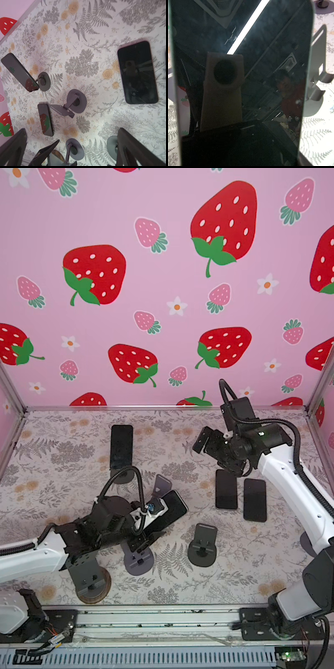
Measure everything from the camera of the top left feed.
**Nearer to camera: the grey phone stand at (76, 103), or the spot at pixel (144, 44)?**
Pretty sure it's the spot at pixel (144, 44).

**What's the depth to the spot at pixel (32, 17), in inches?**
Maybe 15.7 in.

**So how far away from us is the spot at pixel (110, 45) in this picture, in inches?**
Close to 11.2 in.

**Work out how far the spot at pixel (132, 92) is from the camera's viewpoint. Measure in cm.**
That's 26.9 cm.

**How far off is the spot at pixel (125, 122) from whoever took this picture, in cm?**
It's roughly 29.4 cm from the lens.

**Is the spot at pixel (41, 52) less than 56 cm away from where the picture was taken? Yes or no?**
Yes

